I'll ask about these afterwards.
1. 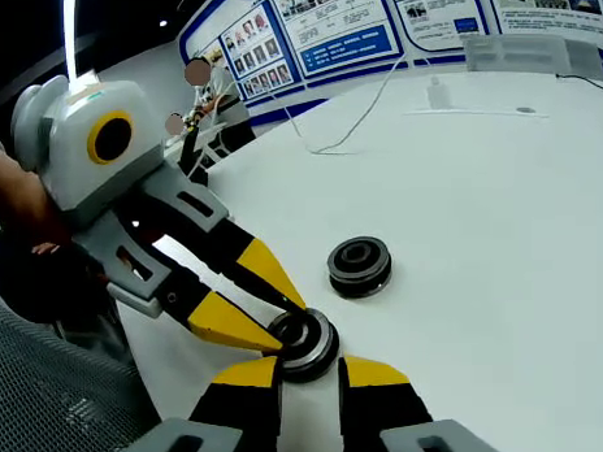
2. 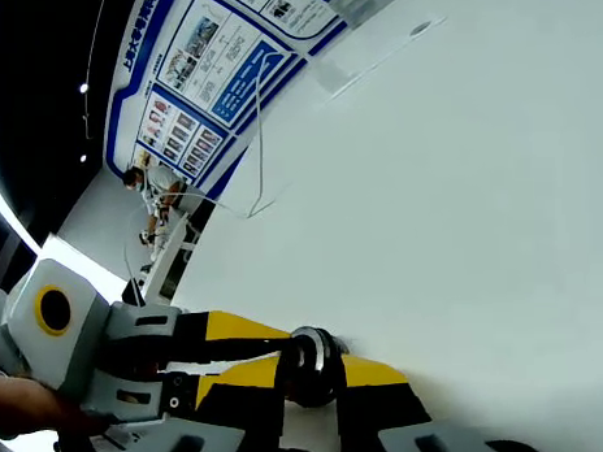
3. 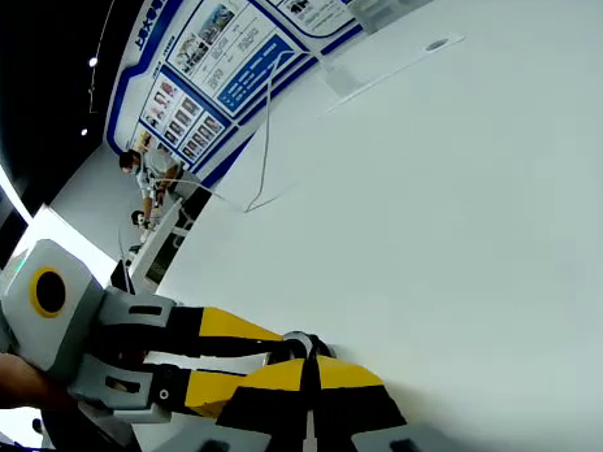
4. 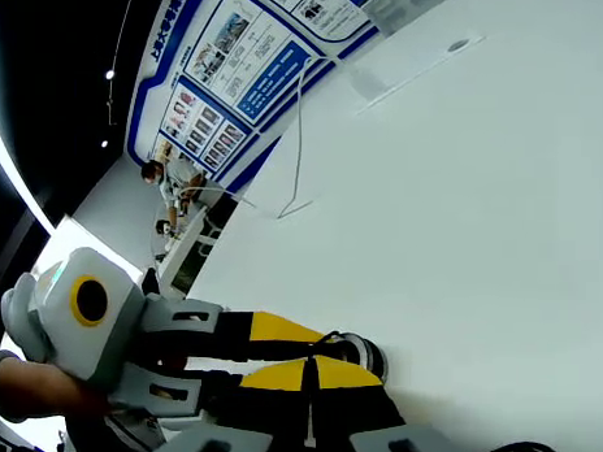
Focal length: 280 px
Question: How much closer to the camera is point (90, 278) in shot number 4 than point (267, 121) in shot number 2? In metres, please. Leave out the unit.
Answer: 0.87

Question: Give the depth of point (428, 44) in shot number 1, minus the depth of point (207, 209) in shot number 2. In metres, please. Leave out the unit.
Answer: -0.78

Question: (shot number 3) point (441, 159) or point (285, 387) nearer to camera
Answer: point (285, 387)

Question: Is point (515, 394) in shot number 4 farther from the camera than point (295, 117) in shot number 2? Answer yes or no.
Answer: No.

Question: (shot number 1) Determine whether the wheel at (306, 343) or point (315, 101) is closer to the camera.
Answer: wheel at (306, 343)

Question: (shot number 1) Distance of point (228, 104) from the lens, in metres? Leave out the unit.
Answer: 2.23

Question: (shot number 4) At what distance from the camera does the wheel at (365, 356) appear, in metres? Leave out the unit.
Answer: 0.12

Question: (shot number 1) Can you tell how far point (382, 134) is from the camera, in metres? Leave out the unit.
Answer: 0.42

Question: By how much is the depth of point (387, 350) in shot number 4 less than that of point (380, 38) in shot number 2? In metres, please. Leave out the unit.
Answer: 0.31

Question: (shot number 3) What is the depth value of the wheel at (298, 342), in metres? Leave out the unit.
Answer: 0.14

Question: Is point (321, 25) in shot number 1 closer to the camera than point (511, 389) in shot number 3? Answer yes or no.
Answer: No.

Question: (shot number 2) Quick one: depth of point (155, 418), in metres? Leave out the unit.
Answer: 0.10

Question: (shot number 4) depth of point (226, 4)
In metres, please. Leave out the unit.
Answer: 1.71

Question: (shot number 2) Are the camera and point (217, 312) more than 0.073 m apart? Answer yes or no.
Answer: Yes.

